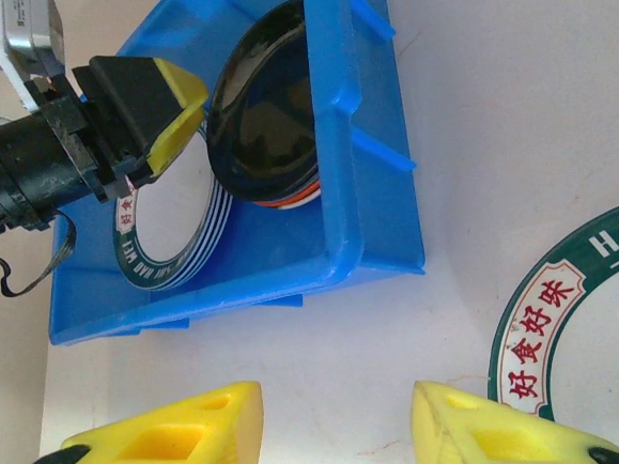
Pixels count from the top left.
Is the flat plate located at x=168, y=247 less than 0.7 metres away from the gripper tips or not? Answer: yep
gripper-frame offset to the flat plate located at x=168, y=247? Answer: 0.156 metres left / 0.099 metres down / 0.279 metres forward
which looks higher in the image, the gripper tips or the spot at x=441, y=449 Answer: the gripper tips
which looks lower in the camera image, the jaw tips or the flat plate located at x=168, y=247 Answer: the jaw tips
